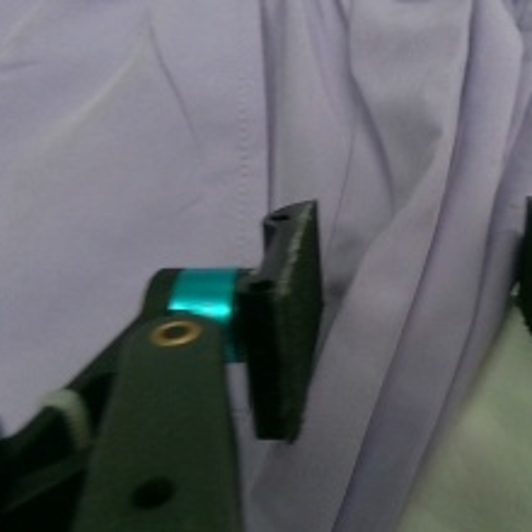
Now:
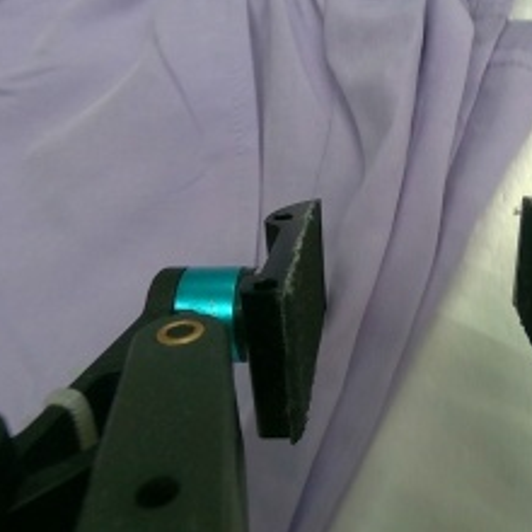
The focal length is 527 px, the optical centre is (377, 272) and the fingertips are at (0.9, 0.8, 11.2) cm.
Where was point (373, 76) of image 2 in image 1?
[408, 97]
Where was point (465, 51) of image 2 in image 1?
[513, 72]
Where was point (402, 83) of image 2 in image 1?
[443, 108]
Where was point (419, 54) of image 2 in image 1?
[463, 73]
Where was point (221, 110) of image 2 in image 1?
[225, 122]
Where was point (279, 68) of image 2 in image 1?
[294, 80]
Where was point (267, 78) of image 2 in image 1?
[279, 89]
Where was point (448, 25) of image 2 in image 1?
[494, 39]
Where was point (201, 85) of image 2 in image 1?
[203, 94]
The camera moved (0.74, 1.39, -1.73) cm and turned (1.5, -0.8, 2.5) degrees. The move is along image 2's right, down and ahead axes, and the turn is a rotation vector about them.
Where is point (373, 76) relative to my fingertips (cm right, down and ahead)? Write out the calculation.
In image 1: (408, 97)
Lens distortion: small
Without the rotation = (408, 97) rotated by (-1.5, 0.8, -2.5) degrees = (408, 111)
Parallax in x = 408 - 373 = 35 px
Pixels from centre = 408 - 377 = 31 px
Depth = (focal length × move right - pixels from centre × move ahead) / parallax = (527 × 0.74 - 31 × (-1.73)) / 35 = (389.98 - (-53.63)) / 35 = 443.61 / 35 = 12.7 cm
Right of the camera = (x - centre x) × depth / focal length = (373 - 377) × 12.7 / 527 = -0.1 cm
Down from the camera = (y - centre y) × depth / focal length = (76 - 272) × 12.7 / 527 = -4.7 cm
Offset = (right, down, depth) - fingertips = (-0.1, -4.7, 12.7) - (0.9, 0.8, 11.2) = (-1.0, -5.5, 1.5) cm
Is that point where the fingertips would close? no
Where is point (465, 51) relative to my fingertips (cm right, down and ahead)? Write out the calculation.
In image 1: (513, 72)
Lens distortion: small
Without the rotation = (513, 72) rotated by (-1.5, 0.8, -2.5) degrees = (511, 81)
Parallax in x = 511 - 465 = 46 px
Pixels from centre = 511 - 377 = 134 px
Depth = (focal length × move right - pixels from centre × move ahead) / parallax = (527 × 0.74 - 134 × (-1.73)) / 46 = (389.98 - (-231.82)) / 46 = 621.8 / 46 = 13.5 cm
Right of the camera = (x - centre x) × depth / focal length = (465 - 377) × 13.5 / 527 = 2.3 cm
Down from the camera = (y - centre y) × depth / focal length = (51 - 272) × 13.5 / 527 = -5.7 cm
Offset = (right, down, depth) - fingertips = (2.3, -5.7, 13.5) - (0.9, 0.8, 11.2) = (1.4, -6.5, 2.3) cm
Is that point where the fingertips would close? no
